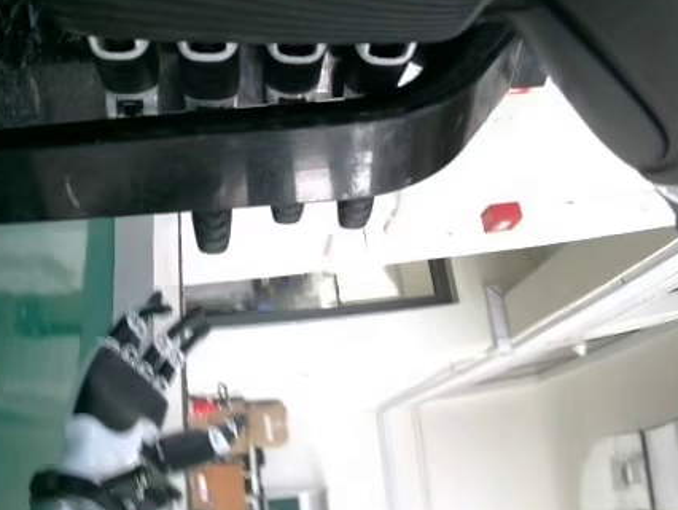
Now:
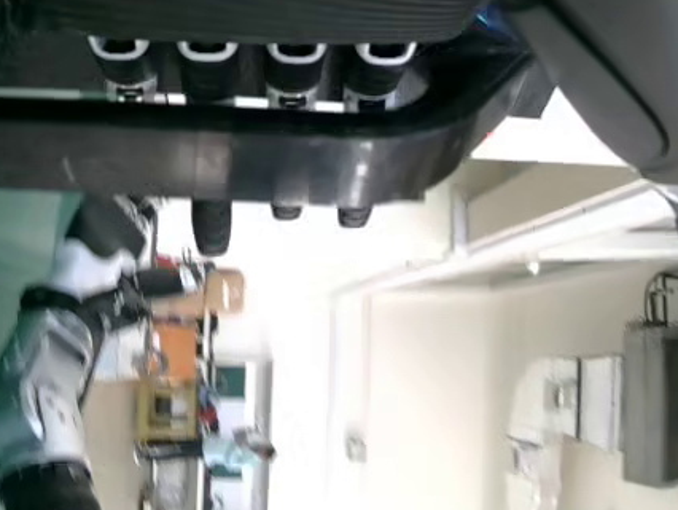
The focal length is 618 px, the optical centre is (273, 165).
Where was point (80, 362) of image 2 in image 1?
out of view
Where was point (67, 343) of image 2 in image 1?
out of view
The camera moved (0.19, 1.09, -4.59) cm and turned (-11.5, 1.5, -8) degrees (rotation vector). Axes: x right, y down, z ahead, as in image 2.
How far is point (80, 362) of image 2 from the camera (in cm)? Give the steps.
Match in image 1: out of view, so can't triangulate
Estimated depth ≈ 37.9 cm
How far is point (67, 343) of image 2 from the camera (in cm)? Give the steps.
Match in image 1: out of view, so can't triangulate
Estimated depth ≈ 37.3 cm
